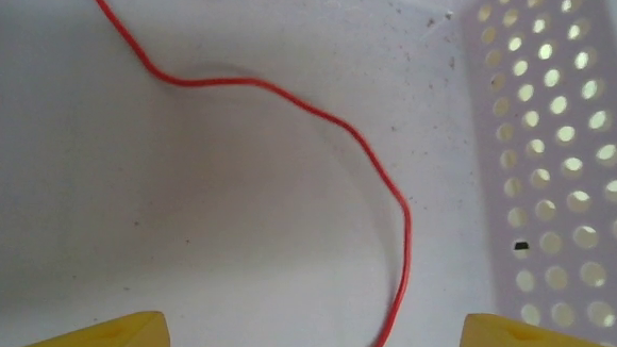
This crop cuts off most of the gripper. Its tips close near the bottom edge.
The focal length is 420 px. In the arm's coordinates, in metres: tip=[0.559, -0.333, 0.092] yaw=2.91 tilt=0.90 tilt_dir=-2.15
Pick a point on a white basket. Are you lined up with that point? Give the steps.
White basket: pixel (221, 210)
Spot straight below the gripper: (238, 337)
Gap right in the picture ≈ -0.009 m
Gap up in the picture ≈ 0.047 m
Picture right, in the arm's axes = (cos(yaw), sin(yaw)) = (cos(2.91), sin(2.91)) = (-0.973, 0.230)
Picture up, in the arm's axes = (-sin(yaw), cos(yaw)) = (-0.230, -0.973)
Move = gap right * picture right + gap up * picture up = -0.009 * (-0.973, 0.230) + 0.047 * (-0.230, -0.973) = (-0.002, -0.048) m
New position = tip + move = (0.559, -0.333) + (-0.002, -0.048) = (0.557, -0.381) m
Length of the move = sqrt((-0.002)^2 + (-0.048)^2) = 0.048 m
Lined up (within 0.02 m)? 0.048 >= 0.02, so no
